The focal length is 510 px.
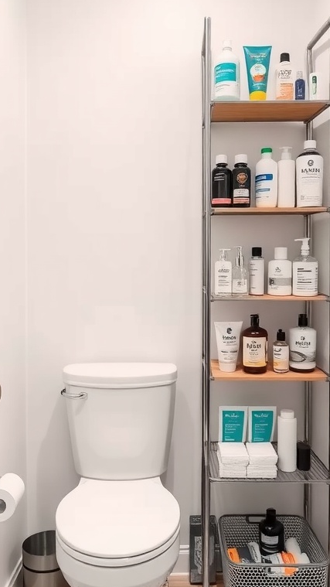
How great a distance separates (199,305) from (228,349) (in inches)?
10.8

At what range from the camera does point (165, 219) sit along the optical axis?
1.98 m

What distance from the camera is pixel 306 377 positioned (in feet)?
5.68

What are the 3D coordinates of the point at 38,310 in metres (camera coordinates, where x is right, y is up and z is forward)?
(-0.50, -0.07, 2.01)

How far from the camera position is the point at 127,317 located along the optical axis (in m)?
2.00

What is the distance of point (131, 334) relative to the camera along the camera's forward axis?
2003 mm

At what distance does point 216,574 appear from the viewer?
1986 millimetres

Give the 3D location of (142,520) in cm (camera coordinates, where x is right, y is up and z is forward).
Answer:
(-6, -65, 149)

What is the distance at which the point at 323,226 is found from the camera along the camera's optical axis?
185 centimetres

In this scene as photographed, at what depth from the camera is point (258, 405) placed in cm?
199

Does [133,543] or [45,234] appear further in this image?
[45,234]

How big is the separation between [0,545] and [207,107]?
5.24 ft

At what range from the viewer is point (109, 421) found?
5.93 ft

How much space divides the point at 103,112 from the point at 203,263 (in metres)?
0.69

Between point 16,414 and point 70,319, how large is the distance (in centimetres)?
41

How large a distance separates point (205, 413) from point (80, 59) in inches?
55.1

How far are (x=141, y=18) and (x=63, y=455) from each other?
1.72 meters

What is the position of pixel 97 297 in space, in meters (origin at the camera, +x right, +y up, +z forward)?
(-0.26, -0.01, 2.00)

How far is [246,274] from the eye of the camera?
6.02 feet

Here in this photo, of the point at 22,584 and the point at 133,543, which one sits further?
the point at 22,584
